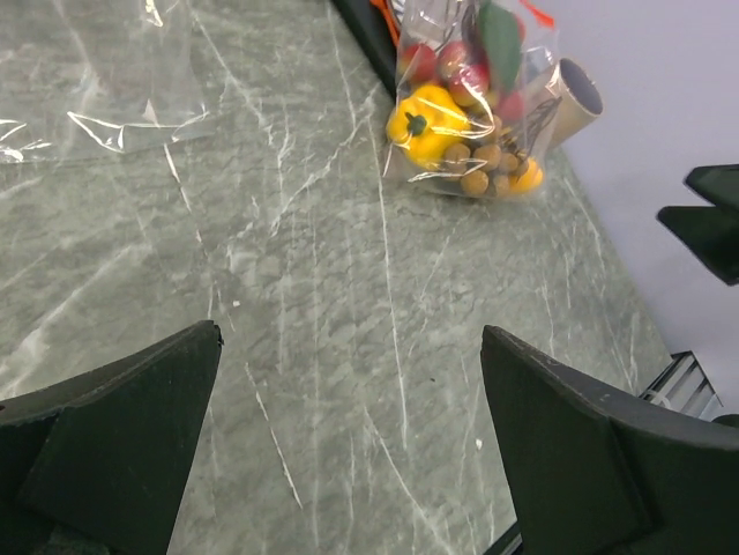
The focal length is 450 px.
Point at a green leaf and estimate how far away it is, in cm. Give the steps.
Pixel: (497, 22)
Opposite edges: (483, 48), (520, 41)
Apparent span = √((520 − 483)² + (48 − 41)²) = 38 px
Physical span ≈ 3.6 cm
Depth = focal length × physical span ÷ apparent span = 450 × 3.6 ÷ 38 = 42.6 cm
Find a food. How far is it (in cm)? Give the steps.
Pixel: (427, 121)
Opposite edges: (403, 149), (452, 100)
Apparent span = √((452 − 403)² + (149 − 100)²) = 69 px
Physical span ≈ 6.6 cm
Depth = focal length × physical span ÷ apparent span = 450 × 6.6 ÷ 69 = 43.0 cm
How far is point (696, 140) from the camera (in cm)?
62.2
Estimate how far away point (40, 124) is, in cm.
29.9
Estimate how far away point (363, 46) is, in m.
0.515
